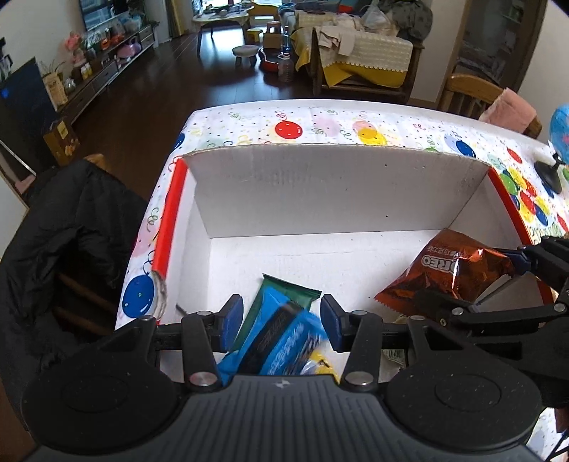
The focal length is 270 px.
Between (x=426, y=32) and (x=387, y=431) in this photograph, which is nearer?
(x=387, y=431)

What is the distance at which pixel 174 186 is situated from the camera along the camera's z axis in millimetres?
163

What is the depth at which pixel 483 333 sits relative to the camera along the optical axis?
0.10 m

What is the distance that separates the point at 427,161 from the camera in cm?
19.4

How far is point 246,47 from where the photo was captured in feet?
7.02

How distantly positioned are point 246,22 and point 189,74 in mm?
1201

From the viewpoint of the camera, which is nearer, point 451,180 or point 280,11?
point 451,180

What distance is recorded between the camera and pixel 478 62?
2051mm

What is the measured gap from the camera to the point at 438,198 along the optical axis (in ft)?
0.75

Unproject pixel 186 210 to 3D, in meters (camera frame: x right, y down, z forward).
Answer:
(-0.065, -0.018, 0.173)

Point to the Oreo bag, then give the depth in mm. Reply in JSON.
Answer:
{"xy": [448, 269], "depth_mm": 153}

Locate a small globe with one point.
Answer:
(558, 141)

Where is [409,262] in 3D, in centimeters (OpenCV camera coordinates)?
(13.1, 2.6, 25.1)

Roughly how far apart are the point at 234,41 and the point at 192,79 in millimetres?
1280

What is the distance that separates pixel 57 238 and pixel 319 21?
240.6 cm

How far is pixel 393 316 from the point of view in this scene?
8.64 inches

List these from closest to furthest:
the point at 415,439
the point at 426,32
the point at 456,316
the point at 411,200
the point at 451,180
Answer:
1. the point at 415,439
2. the point at 456,316
3. the point at 451,180
4. the point at 411,200
5. the point at 426,32

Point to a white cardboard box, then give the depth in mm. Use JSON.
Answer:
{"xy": [320, 192], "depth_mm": 221}

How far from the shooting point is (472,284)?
15.0 cm

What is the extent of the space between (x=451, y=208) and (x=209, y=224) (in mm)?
248

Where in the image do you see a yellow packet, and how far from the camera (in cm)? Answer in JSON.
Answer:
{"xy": [320, 366], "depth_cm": 19.2}

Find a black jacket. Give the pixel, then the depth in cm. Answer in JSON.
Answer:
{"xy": [64, 227], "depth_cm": 27.9}

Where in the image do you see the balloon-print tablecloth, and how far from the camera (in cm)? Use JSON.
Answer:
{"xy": [320, 120], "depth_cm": 38.6}
